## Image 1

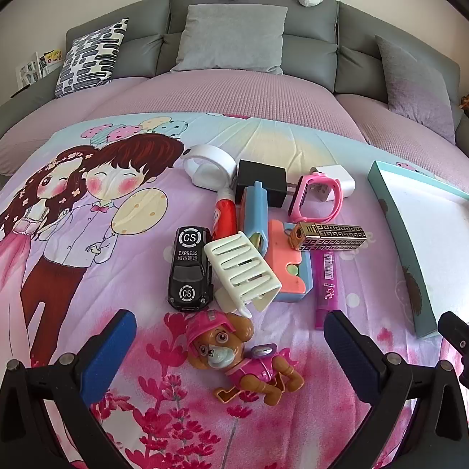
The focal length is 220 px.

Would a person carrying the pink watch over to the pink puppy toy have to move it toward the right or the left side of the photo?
left
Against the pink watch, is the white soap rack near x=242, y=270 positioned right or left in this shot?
left
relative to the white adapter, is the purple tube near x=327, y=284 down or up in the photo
down
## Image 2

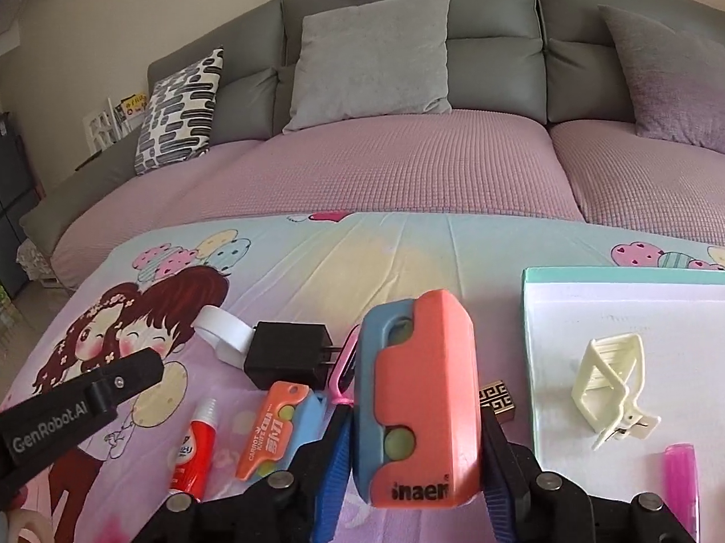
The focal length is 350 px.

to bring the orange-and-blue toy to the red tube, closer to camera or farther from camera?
farther
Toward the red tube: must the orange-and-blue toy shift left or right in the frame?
left
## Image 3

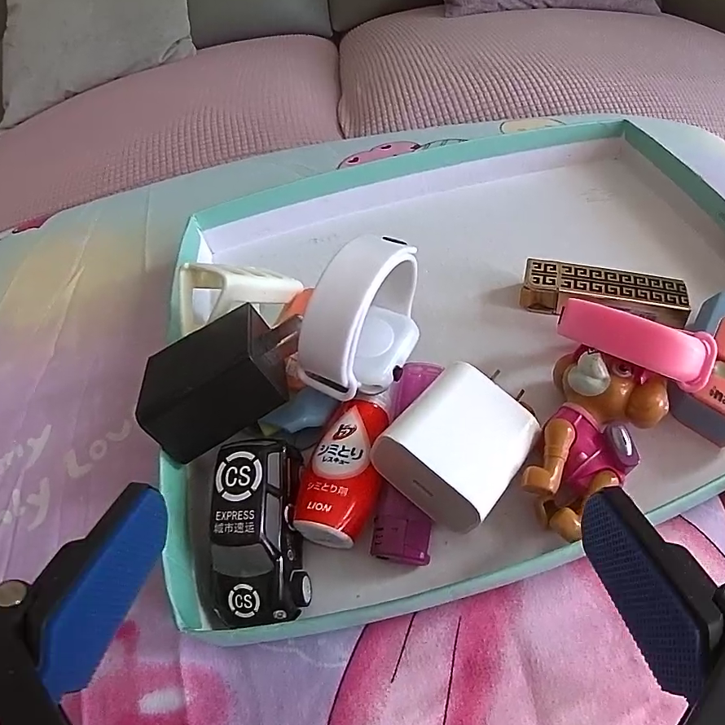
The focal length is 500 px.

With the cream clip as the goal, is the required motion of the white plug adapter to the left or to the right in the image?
left
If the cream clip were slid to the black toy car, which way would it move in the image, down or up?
down
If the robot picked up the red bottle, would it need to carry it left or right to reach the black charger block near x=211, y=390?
left
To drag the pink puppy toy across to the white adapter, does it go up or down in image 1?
up
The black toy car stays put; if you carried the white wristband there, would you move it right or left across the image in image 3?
left
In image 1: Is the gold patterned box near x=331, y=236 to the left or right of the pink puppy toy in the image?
right
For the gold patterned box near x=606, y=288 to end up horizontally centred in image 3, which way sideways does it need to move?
left
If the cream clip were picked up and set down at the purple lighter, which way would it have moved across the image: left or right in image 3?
right
